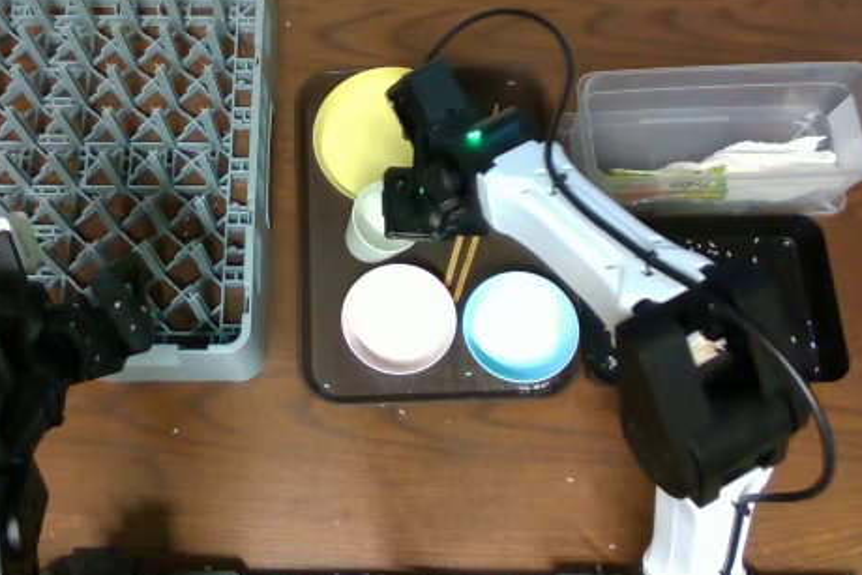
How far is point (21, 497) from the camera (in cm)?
46.2
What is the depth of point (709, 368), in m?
0.525
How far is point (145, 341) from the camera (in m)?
0.606
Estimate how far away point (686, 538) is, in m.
0.590
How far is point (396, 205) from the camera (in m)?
0.809
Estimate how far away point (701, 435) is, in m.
0.495
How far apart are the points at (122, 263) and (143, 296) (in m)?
0.033
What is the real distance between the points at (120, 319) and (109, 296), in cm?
1.7
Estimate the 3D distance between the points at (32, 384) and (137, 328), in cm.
8.5
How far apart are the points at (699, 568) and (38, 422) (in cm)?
46.5
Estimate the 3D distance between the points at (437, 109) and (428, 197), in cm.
9.6
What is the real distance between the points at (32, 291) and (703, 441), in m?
0.494
